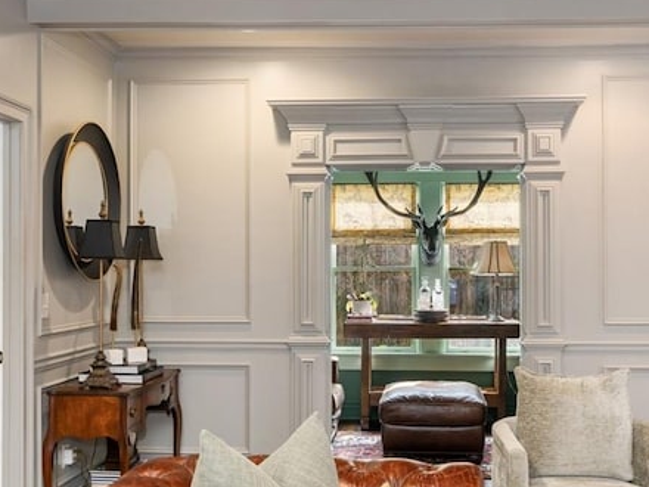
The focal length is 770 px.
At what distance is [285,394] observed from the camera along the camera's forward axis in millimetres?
4677

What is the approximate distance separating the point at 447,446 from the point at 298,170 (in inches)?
82.8

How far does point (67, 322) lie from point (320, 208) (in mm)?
1581

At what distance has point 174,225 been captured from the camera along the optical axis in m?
4.82

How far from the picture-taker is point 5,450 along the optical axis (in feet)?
12.0

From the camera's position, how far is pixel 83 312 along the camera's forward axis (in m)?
4.39

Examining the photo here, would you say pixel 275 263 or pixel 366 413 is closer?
pixel 275 263

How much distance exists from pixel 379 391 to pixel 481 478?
4733 millimetres

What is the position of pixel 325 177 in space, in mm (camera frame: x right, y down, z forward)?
(7, -400, 4718)

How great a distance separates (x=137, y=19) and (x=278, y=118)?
3.93ft

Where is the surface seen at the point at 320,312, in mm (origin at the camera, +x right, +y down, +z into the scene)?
(-21, 418, 4670)

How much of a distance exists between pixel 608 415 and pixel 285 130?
8.50 feet

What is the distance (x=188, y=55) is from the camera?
15.8ft

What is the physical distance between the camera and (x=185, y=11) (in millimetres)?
3743

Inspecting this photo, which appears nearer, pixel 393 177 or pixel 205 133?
pixel 205 133

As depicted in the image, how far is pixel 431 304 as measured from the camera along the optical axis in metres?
6.80

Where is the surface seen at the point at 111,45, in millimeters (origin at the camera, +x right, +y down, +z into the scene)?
(-1270, -1185, 4732)

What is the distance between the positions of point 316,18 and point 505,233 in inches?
160

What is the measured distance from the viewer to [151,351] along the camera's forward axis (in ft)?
15.7

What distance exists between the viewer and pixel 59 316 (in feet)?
13.5

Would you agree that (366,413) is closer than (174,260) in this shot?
No
